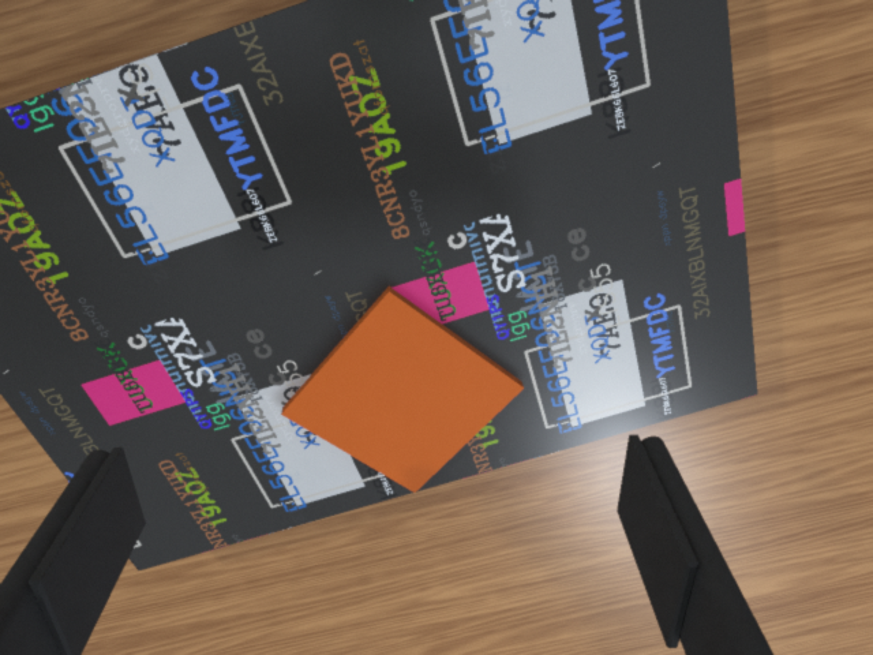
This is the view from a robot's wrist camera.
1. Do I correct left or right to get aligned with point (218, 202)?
Left.
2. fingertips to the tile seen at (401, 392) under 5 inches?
Yes.
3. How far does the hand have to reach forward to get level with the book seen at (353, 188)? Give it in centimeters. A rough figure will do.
7 centimeters.
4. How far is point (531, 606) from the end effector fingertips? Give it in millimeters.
213 millimeters.
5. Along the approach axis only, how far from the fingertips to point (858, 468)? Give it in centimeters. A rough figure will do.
11 centimeters.
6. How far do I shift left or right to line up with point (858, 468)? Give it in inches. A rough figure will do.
8 inches to the right.
